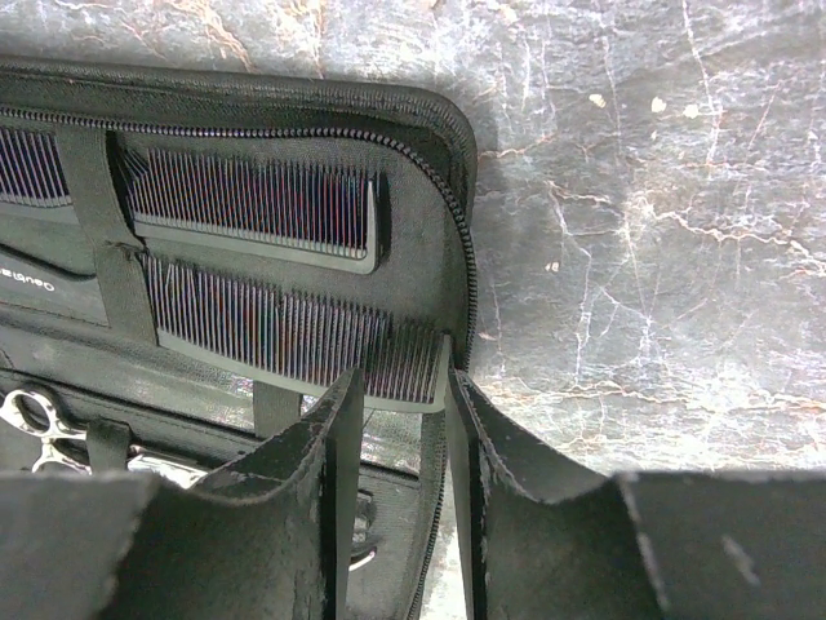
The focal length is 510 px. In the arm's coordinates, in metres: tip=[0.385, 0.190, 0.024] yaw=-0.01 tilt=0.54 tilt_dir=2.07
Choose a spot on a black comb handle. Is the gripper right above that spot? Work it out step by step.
Black comb handle: pixel (52, 295)
Where the gripper would land: (405, 378)
Offset right in the image ≈ -0.134 m
Offset up in the image ≈ 0.012 m
Image right, in the arm's axes = (cos(yaw), sin(yaw)) = (cos(-0.01), sin(-0.01)) = (1.000, -0.010)
Image up, in the arm's axes = (-sin(yaw), cos(yaw)) = (0.010, 1.000)
Move = offset right · image right + offset up · image up = -0.134 · (1.000, -0.010) + 0.012 · (0.010, 1.000) = (-0.134, 0.013) m
Goal = tip + move = (0.385, 0.190) + (-0.134, 0.013) = (0.251, 0.203) m
Distance to move = √((-0.134)² + 0.013²) = 0.135 m
Lined up (within 0.02 m)? 0.135 ≥ 0.02, so no
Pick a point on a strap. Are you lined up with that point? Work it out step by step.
Strap: pixel (123, 277)
Where the gripper would land: (405, 378)
Offset right in the image ≈ -0.096 m
Offset up in the image ≈ 0.023 m
Image right, in the arm's axes = (cos(yaw), sin(yaw)) = (cos(-0.01), sin(-0.01)) = (1.000, -0.010)
Image up, in the arm's axes = (-sin(yaw), cos(yaw)) = (0.010, 1.000)
Move = offset right · image right + offset up · image up = -0.096 · (1.000, -0.010) + 0.023 · (0.010, 1.000) = (-0.096, 0.024) m
Goal = tip + move = (0.385, 0.190) + (-0.096, 0.024) = (0.289, 0.214) m
Distance to move = √((-0.096)² + 0.024²) = 0.099 m
Lined up (within 0.02 m)? 0.099 ≥ 0.02, so no
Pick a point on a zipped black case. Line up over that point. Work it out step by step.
Zipped black case: pixel (445, 155)
Where the gripper would land: (405, 378)
Offset right in the image ≈ 0.010 m
Offset up in the image ≈ 0.063 m
Image right, in the arm's axes = (cos(yaw), sin(yaw)) = (cos(-0.01), sin(-0.01)) = (1.000, -0.010)
Image up, in the arm's axes = (-sin(yaw), cos(yaw)) = (0.010, 1.000)
Move = offset right · image right + offset up · image up = 0.010 · (1.000, -0.010) + 0.063 · (0.010, 1.000) = (0.011, 0.063) m
Goal = tip + move = (0.385, 0.190) + (0.011, 0.063) = (0.396, 0.253) m
Distance to move = √(0.011² + 0.063²) = 0.064 m
Lined up before the move (within 0.02 m)? 0.064 ≥ 0.02, so no
